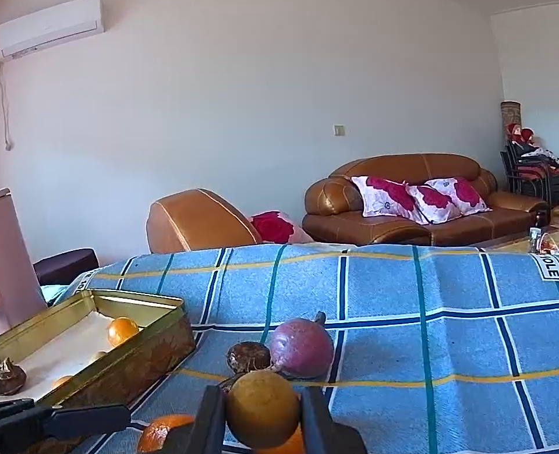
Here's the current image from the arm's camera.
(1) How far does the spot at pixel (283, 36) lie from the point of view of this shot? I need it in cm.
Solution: About 264cm
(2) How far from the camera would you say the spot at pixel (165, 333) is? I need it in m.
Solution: About 0.31m
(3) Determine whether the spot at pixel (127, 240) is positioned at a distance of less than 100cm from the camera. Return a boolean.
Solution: False
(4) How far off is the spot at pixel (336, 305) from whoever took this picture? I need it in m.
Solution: About 0.34m
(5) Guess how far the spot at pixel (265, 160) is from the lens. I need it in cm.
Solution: About 273cm
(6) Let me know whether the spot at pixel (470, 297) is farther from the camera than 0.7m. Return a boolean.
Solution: False
